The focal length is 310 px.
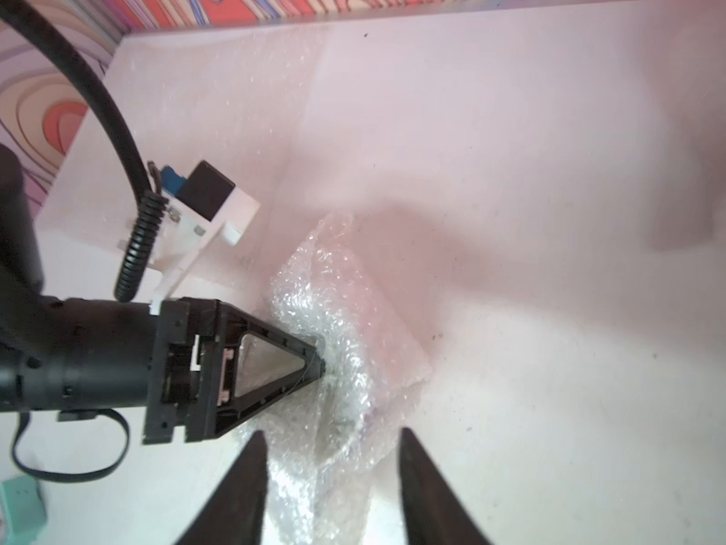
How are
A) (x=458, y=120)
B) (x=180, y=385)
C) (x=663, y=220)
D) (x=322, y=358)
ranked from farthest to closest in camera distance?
(x=458, y=120) > (x=663, y=220) > (x=322, y=358) > (x=180, y=385)

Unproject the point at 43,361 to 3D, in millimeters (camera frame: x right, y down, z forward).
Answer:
(-149, 39, 129)

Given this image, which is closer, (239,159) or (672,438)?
(672,438)

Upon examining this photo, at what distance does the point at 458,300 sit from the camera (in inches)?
9.81

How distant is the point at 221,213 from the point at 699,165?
33.0cm

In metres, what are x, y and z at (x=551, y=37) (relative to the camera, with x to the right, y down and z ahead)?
(0.171, -0.200, 0.294)

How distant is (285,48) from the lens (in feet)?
1.263

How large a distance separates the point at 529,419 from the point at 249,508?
21.0 cm

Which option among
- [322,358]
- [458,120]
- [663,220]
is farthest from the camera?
[458,120]

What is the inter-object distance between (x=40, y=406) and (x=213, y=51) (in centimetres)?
46.5

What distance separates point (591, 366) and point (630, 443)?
4.4cm

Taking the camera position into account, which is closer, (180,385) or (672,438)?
(180,385)

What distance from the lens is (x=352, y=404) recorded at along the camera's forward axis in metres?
0.161

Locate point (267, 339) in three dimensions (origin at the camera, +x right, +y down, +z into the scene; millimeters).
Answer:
(-58, 37, 178)

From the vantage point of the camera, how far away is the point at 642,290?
8.82 inches

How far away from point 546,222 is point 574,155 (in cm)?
5.8

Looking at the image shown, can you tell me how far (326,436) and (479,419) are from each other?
119 millimetres

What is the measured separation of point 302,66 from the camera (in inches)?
14.47

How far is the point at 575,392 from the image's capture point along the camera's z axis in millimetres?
216

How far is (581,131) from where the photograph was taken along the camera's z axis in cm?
26.3

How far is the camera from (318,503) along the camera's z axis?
0.514ft

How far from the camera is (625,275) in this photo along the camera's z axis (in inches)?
8.99
